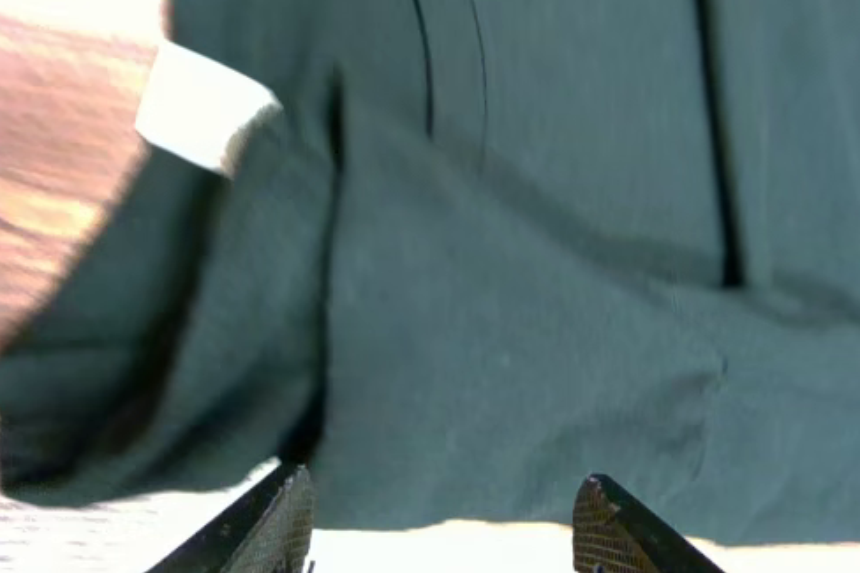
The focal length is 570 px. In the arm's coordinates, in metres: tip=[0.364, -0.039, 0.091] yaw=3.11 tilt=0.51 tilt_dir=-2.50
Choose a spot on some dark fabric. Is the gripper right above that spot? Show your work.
Dark fabric: pixel (600, 238)
Where the gripper would land: (321, 354)
Offset right in the image ≈ 0.113 m
Offset up in the image ≈ 0.036 m
Image right, in the arm's axes = (cos(yaw), sin(yaw)) = (cos(3.11), sin(3.11)) = (-1.000, 0.032)
Image up, in the arm's axes = (-sin(yaw), cos(yaw)) = (-0.032, -1.000)
Move = offset right × image right + offset up × image up = 0.113 × (-1.000, 0.032) + 0.036 × (-0.032, -1.000) = (-0.114, -0.032) m
Goal = tip + move = (0.364, -0.039) + (-0.114, -0.032) = (0.250, -0.071) m
Length of the move = √((-0.114)² + (-0.032)²) = 0.118 m
Lined up (within 0.02 m)? 0.118 ≥ 0.02, so no
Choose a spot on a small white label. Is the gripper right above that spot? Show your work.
Small white label: pixel (205, 103)
Where the gripper would land: (321, 354)
Offset right in the image ≈ -0.031 m
Offset up in the image ≈ 0.078 m
Image right, in the arm's axes = (cos(yaw), sin(yaw)) = (cos(3.11), sin(3.11)) = (-1.000, 0.032)
Image up, in the arm's axes = (-sin(yaw), cos(yaw)) = (-0.032, -1.000)
Move = offset right × image right + offset up × image up = -0.031 × (-1.000, 0.032) + 0.078 × (-0.032, -1.000) = (0.029, -0.079) m
Goal = tip + move = (0.364, -0.039) + (0.029, -0.079) = (0.393, -0.118) m
Length of the move = √(0.029² + (-0.079)²) = 0.084 m
Lined up (within 0.02 m)? 0.084 ≥ 0.02, so no
